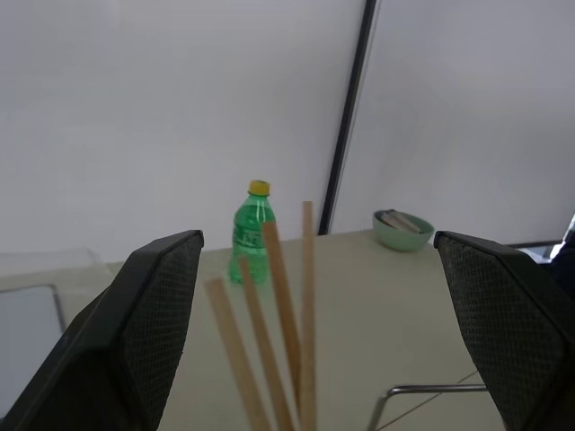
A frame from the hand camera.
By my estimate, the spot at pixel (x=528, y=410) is 0.066 meters from the camera.
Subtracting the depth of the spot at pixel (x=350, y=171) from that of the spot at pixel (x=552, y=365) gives -0.821 meters.
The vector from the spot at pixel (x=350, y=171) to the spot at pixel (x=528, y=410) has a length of 0.838 meters.
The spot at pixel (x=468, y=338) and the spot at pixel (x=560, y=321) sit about 0.029 meters from each other.
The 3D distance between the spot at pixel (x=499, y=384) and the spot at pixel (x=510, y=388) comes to 0.003 meters.
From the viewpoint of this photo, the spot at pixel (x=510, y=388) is 0.071 meters away.
